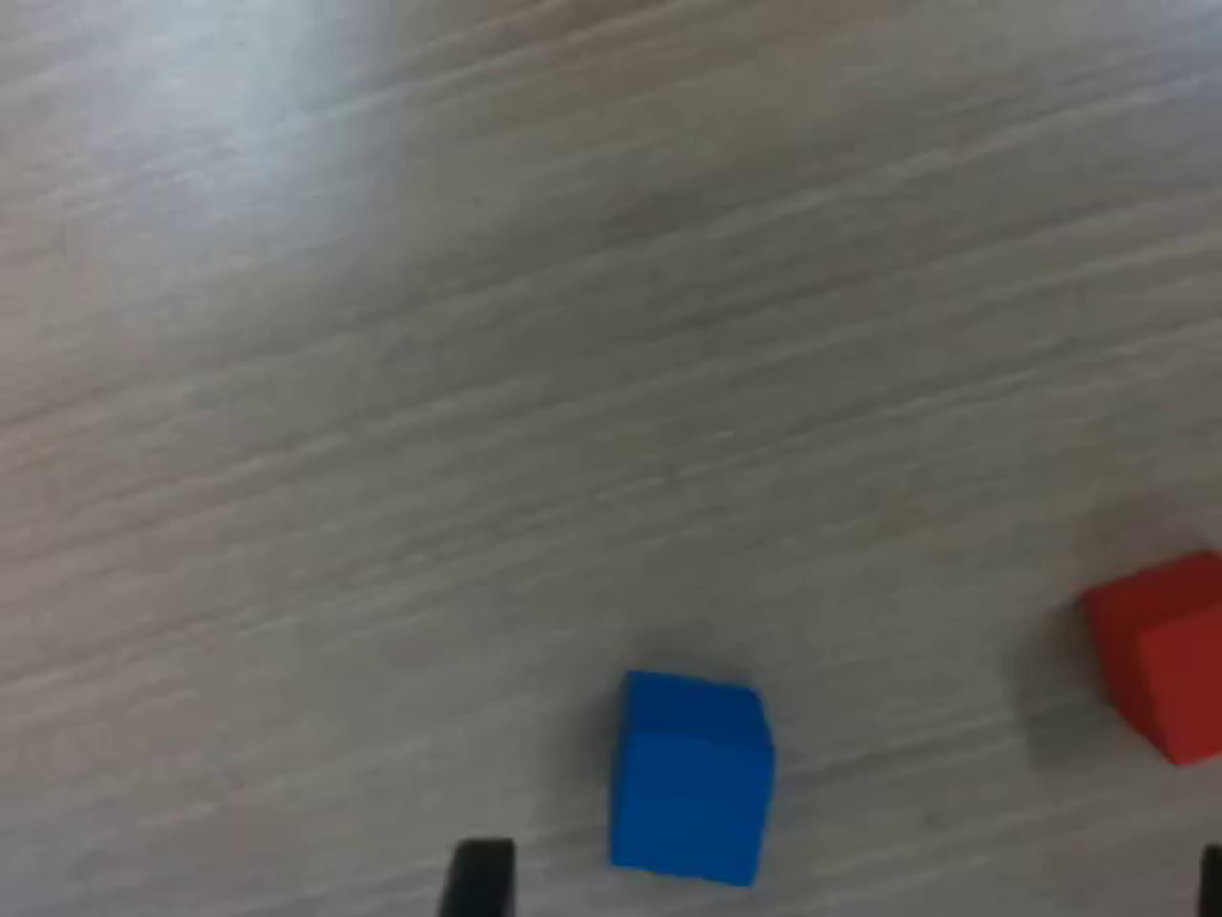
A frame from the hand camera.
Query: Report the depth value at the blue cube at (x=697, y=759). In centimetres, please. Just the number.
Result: 20
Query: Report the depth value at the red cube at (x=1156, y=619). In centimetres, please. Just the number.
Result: 20
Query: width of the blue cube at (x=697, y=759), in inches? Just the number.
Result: 1
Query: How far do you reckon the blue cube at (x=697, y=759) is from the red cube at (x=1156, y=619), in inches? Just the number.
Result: 3
